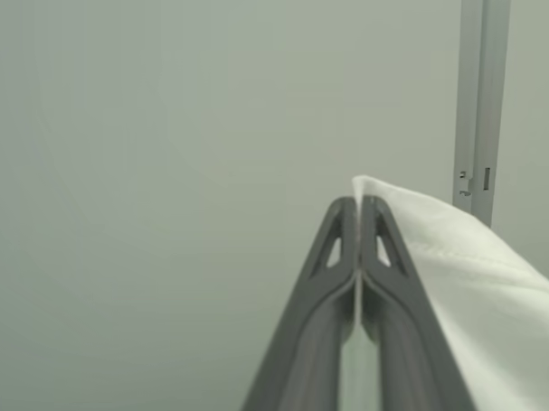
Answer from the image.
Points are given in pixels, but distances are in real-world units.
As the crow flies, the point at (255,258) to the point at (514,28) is 47cm.
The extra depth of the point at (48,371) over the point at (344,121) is 10cm.
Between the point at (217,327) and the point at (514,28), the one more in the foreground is the point at (514,28).
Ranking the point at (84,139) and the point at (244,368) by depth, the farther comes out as the point at (244,368).
